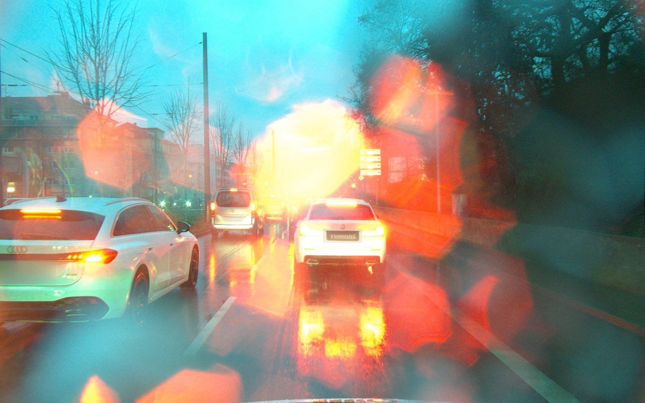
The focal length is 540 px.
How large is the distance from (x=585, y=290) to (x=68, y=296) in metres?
8.17

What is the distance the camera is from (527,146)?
60.9 feet

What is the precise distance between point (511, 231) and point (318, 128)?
114 feet

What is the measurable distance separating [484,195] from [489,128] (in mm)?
2539

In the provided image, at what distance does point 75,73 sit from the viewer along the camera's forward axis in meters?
14.9

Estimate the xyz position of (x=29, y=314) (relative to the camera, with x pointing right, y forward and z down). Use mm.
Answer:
(-2724, 4959, 1016)

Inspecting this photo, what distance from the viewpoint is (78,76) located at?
48.8 feet

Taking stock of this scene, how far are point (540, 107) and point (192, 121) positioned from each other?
15388 mm

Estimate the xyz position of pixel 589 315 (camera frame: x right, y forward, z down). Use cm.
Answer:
(353, 734, 151)

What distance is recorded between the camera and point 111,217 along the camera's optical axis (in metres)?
5.91

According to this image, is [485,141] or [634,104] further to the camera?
[485,141]

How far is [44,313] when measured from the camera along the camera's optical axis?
16.4ft

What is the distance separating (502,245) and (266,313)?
22.6 feet

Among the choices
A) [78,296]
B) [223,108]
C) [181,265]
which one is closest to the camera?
[78,296]

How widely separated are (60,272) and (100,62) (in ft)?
36.8

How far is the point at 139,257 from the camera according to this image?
19.9 ft

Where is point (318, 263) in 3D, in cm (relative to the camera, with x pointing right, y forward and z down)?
(-16, 999, 115)

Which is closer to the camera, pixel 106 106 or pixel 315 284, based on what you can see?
pixel 315 284

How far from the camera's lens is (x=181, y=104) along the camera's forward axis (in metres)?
24.9

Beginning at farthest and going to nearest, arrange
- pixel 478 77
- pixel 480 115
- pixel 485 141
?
pixel 478 77 > pixel 480 115 > pixel 485 141

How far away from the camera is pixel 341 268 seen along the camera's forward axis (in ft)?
32.9

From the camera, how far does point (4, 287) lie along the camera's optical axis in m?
4.92

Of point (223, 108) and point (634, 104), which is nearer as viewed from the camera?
point (634, 104)
